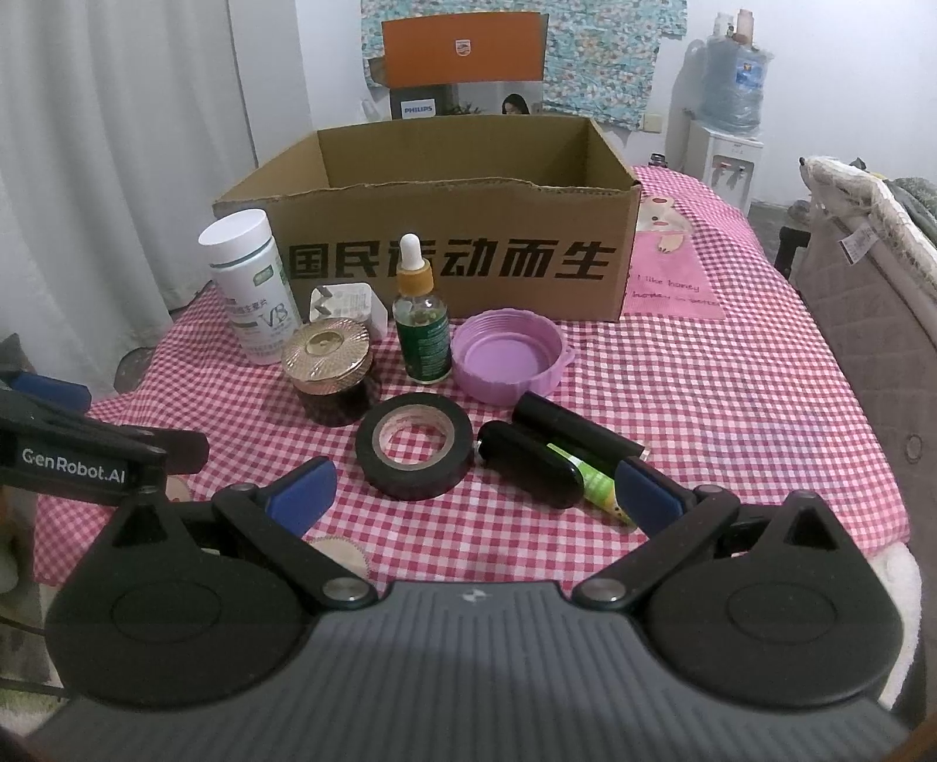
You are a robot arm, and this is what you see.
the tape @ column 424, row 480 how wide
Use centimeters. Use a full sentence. A grasp on the tape @ column 424, row 480 requires a jaw opening of about 6.5 cm.
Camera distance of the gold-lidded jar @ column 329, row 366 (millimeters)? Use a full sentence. The distance from the camera to the gold-lidded jar @ column 329, row 366 is 240 mm.
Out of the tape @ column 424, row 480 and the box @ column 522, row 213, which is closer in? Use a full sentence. Depth-wise, of the tape @ column 424, row 480 and the box @ column 522, row 213, the nearer is the tape.
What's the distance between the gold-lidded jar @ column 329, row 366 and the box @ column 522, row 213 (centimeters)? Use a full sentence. From the gold-lidded jar @ column 329, row 366 to the box @ column 522, row 213 it is 14.9 cm.
